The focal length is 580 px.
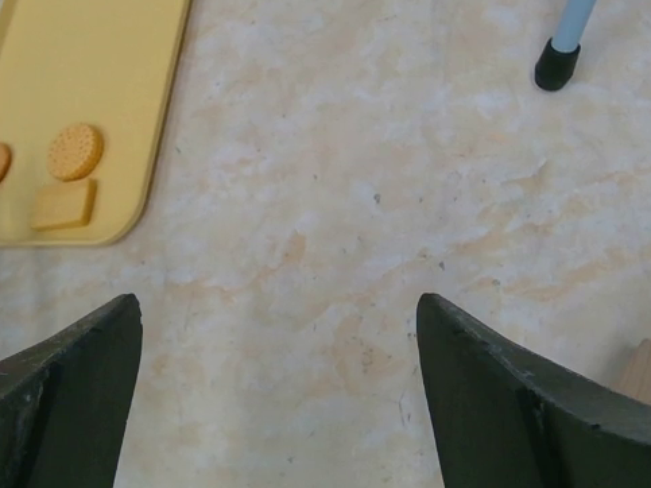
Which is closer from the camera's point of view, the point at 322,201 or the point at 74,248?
the point at 322,201

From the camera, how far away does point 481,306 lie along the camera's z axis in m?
0.306

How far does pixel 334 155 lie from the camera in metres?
0.365

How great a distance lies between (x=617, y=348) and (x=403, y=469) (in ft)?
0.385

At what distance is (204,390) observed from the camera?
347mm

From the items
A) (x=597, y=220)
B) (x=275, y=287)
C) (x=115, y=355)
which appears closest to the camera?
(x=115, y=355)

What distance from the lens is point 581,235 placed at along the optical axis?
300mm

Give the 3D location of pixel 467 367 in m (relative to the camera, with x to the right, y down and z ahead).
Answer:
(0.026, 0.023, 0.111)

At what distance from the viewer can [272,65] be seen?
15.99 inches

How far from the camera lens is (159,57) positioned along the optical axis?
44.6 centimetres

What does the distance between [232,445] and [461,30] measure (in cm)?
28.4

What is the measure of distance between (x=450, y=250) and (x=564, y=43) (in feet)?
0.395

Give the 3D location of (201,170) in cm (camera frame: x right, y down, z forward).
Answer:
(-8.6, -5.1, 39.9)

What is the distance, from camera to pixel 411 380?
30.7 centimetres

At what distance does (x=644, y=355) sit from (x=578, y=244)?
0.222 feet

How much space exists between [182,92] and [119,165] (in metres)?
0.072

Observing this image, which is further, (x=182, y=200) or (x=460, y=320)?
(x=182, y=200)

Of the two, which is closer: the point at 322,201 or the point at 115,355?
the point at 115,355

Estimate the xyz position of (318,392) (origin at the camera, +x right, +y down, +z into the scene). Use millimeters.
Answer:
(-4, 81, 322)

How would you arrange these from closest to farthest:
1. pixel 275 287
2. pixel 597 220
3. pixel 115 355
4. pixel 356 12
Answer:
1. pixel 115 355
2. pixel 597 220
3. pixel 275 287
4. pixel 356 12

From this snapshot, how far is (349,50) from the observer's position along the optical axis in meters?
0.387

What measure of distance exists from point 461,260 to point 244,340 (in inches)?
5.27

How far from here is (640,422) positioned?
0.244 feet
